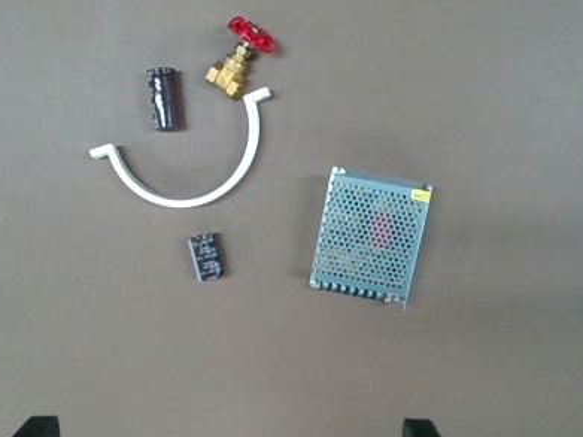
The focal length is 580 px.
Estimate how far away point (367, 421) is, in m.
0.65
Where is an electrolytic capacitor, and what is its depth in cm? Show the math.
Position in the image: (164, 79)
Edges: (161, 68), (169, 130)
Span in pixels = √((169 - 161)² + (130 - 68)²) = 63 px
True span ≈ 6.3 cm
Depth = focal length · true span / span in pixels = 580 · 6.3 / 63 = 58.0 cm
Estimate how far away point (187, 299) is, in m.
0.64
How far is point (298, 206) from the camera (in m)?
0.62
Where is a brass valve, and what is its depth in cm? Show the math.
Position in the image: (227, 75)
Edges: (216, 85), (257, 27)
Span in pixels = √((257 - 216)² + (85 - 27)²) = 71 px
True span ≈ 7.1 cm
Depth = focal length · true span / span in pixels = 580 · 7.1 / 71 = 58.0 cm
